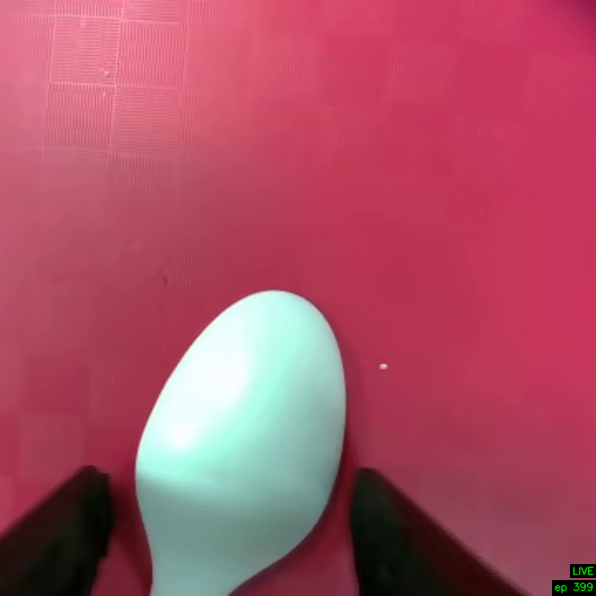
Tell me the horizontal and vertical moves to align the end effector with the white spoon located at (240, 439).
Right 0.3 centimeters, up 1.2 centimeters.
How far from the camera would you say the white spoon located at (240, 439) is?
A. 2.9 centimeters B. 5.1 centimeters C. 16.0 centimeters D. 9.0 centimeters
D. 9.0 centimeters
